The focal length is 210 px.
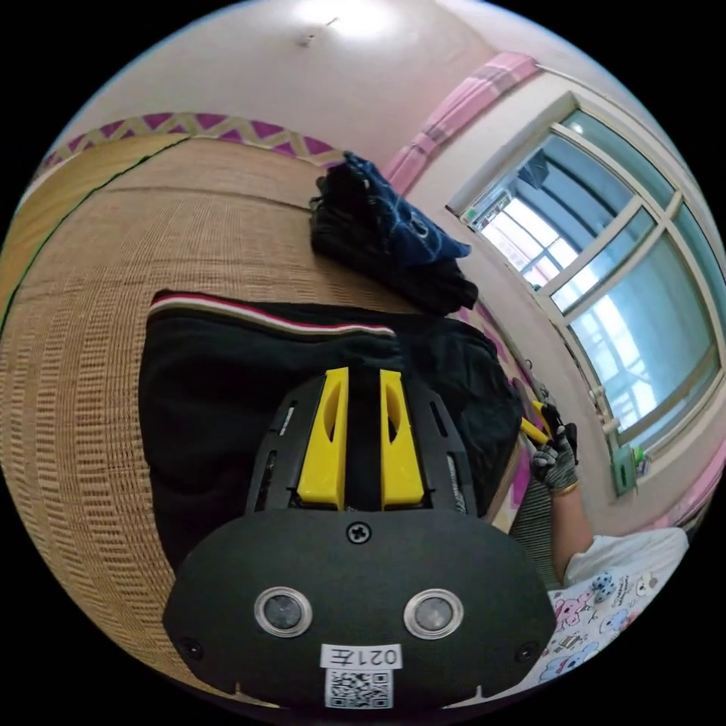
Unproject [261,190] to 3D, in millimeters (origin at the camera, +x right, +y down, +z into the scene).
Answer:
(-294, -493, 423)

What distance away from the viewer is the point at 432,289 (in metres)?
0.45

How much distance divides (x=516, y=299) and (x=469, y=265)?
1.196ft

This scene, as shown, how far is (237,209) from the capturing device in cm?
31.7

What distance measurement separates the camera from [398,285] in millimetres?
429

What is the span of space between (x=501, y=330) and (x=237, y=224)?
4.004ft

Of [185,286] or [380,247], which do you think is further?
[380,247]

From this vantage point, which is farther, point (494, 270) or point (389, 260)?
point (494, 270)

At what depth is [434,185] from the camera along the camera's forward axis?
1.24m

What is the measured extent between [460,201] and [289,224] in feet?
4.91

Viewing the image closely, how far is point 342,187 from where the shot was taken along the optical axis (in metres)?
0.32

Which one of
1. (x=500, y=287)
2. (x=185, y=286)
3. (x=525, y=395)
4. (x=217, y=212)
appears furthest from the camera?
(x=500, y=287)

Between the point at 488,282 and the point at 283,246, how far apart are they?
3.987 feet

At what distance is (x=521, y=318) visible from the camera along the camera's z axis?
1011mm

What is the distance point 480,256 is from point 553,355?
0.74 m

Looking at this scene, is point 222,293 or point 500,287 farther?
point 500,287

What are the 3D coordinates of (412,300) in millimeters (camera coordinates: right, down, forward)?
(102, -153, 458)

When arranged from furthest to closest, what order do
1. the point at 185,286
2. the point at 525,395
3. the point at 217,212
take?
the point at 525,395
the point at 217,212
the point at 185,286

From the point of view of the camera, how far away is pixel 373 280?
1.406 ft

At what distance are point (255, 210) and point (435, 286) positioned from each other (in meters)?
0.44

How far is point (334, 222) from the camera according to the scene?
352mm

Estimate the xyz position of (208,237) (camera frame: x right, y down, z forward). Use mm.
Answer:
(-245, -202, 236)

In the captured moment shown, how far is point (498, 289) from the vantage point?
3.516ft
